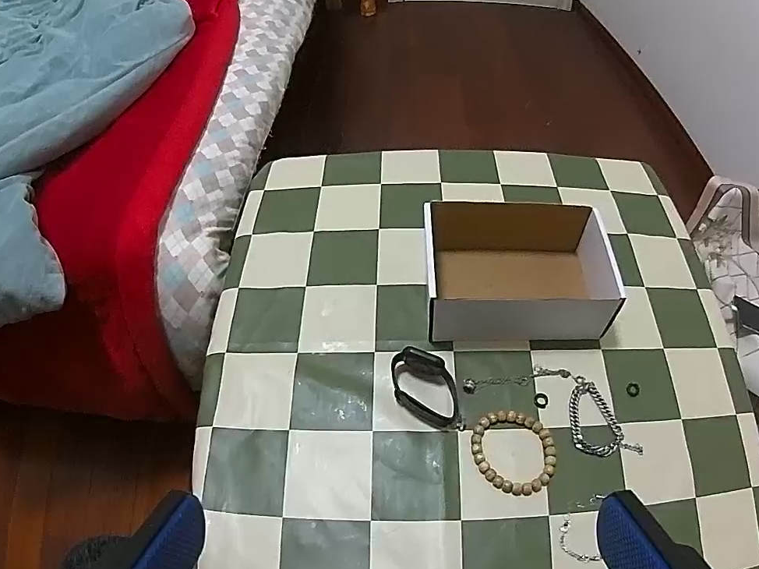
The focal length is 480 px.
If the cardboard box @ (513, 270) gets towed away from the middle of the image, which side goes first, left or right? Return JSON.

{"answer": "right"}

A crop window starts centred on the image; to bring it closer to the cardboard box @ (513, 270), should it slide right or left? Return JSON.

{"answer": "right"}

